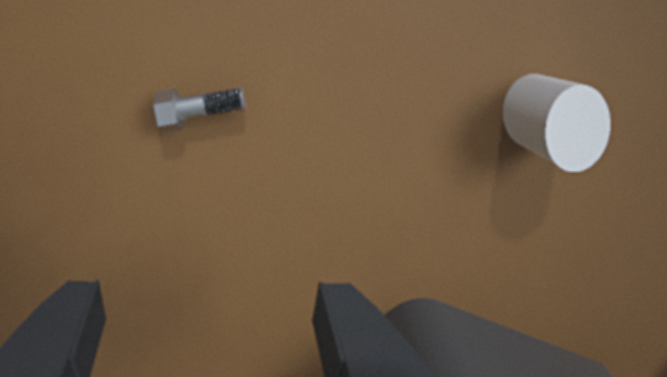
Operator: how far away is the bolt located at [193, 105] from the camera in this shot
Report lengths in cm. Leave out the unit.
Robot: 13.5
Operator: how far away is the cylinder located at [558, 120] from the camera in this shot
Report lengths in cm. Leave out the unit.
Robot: 12.7
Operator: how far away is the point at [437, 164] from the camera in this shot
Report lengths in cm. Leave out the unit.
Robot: 16.1
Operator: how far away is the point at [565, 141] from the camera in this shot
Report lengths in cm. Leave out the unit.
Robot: 13.0
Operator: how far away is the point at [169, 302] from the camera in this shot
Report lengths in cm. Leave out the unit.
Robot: 16.9
